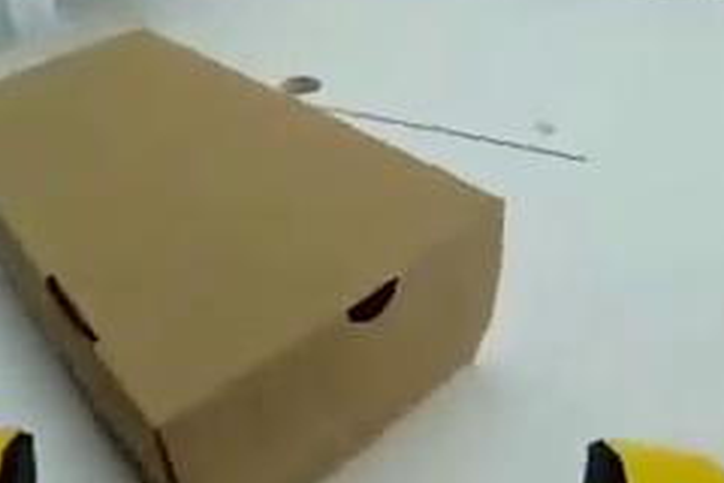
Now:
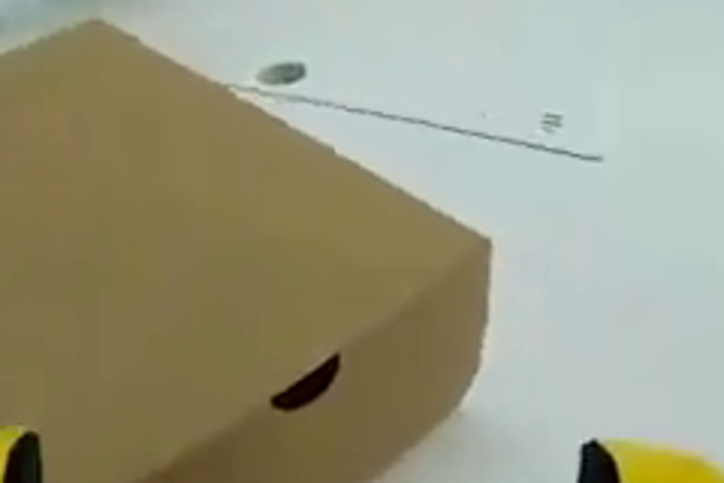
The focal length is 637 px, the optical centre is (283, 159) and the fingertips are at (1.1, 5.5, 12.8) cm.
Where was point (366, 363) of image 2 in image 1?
[408, 295]
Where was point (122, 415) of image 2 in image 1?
[214, 331]
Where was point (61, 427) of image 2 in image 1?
[161, 343]
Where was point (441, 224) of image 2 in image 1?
[459, 188]
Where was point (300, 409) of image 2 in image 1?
[365, 323]
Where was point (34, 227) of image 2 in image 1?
[117, 194]
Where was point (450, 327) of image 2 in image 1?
[470, 276]
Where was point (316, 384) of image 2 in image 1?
[377, 303]
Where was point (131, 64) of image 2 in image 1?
[181, 64]
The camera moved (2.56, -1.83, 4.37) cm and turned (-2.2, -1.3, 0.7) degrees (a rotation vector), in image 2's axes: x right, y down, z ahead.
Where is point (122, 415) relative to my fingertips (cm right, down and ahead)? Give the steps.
Same point in image 1: (214, 331)
Lens distortion: too large to triangulate
Depth ≈ 14.4 cm
Right of the camera ≈ -4.0 cm
Down from the camera ≈ 6.3 cm
Offset = (right, down, depth) − fingertips = (-4.0, 6.3, 14.4) − (1.1, 5.5, 12.8) = (-5.1, 0.8, 1.6) cm
Between the fingers? no
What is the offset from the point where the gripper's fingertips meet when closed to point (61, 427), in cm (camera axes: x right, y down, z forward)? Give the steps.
Same point in image 1: (161, 343)
Lens distortion: too large to triangulate
Depth ≈ 14.1 cm
Right of the camera ≈ -5.5 cm
Down from the camera ≈ 6.6 cm
Offset = (right, down, depth) − fingertips = (-5.5, 6.6, 14.1) − (1.1, 5.5, 12.8) = (-6.6, 1.1, 1.3) cm
Between the fingers? no
